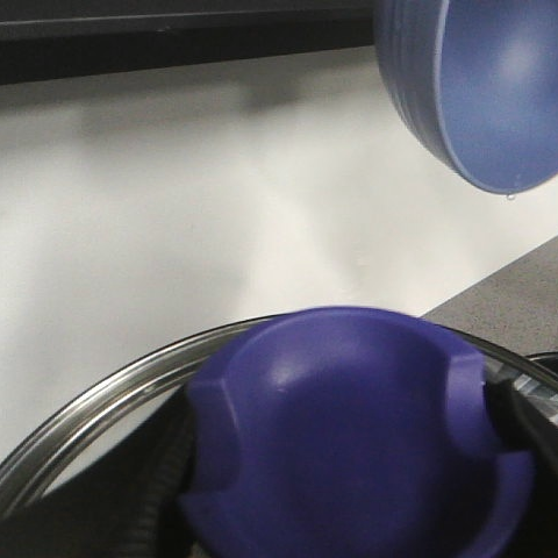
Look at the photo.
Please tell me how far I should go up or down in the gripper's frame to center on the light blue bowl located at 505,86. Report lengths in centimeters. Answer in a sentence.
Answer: You'd move 4.8 cm up.
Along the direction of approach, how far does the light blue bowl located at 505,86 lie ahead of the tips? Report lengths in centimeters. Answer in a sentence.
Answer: I'd say 22.8 cm.
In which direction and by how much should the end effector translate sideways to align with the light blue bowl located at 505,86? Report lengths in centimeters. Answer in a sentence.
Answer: It comes to 8.7 cm right.
